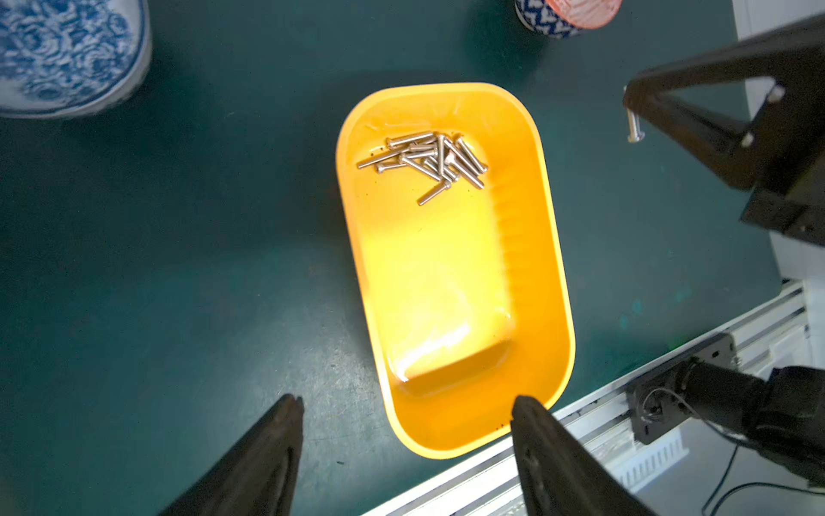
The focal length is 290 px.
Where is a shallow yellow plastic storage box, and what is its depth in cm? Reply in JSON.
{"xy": [459, 267], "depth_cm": 27.2}
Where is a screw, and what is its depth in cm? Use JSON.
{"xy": [445, 185], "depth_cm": 26.3}
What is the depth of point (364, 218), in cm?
24.5
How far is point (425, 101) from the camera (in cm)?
21.2
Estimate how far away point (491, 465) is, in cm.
28.4
